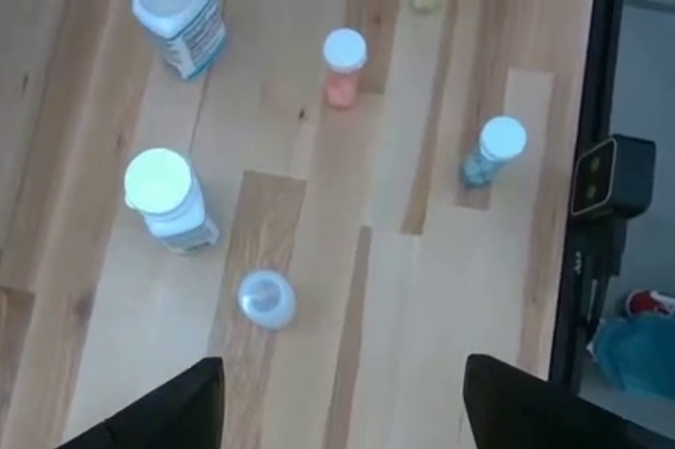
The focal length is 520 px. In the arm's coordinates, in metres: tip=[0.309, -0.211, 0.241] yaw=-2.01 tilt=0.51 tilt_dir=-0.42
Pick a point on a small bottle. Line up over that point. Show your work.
Small bottle: pixel (502, 137)
Spot straight below the gripper: (317, 377)
Gap right in the picture: about 0.111 m
Gap up in the picture: about 0.144 m
Picture right, in the arm's axes = (cos(yaw), sin(yaw)) = (cos(-2.01), sin(-2.01)) = (-0.425, -0.905)
Picture up, in the arm's axes = (-sin(yaw), cos(yaw)) = (0.905, -0.425)
Move = gap right * picture right + gap up * picture up = 0.111 * (-0.425, -0.905) + 0.144 * (0.905, -0.425) = (0.083, -0.162) m
Target = tip + move = (0.309, -0.211) + (0.083, -0.162) = (0.392, -0.373) m
Distance to move = sqrt(0.083^2 + (-0.162)^2) = 0.182 m
Lined up before moving (within 0.02 m)? 0.182 >= 0.02, so no
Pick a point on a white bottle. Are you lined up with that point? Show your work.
White bottle: pixel (162, 191)
Spot straight below the gripper: (317, 377)
Gap right in the picture: about -0.089 m
Gap up in the picture: about 0.104 m
Picture right, in the arm's axes = (cos(yaw), sin(yaw)) = (cos(-2.01), sin(-2.01)) = (-0.425, -0.905)
Picture up, in the arm's axes = (-sin(yaw), cos(yaw)) = (0.905, -0.425)
Move = gap right * picture right + gap up * picture up = -0.089 * (-0.425, -0.905) + 0.104 * (0.905, -0.425) = (0.132, 0.036) m
Target = tip + move = (0.309, -0.211) + (0.132, 0.036) = (0.441, -0.175) m
Distance to move = sqrt(0.132^2 + 0.036^2) = 0.137 m
Lined up (within 0.02 m)? 0.137 >= 0.02, so no
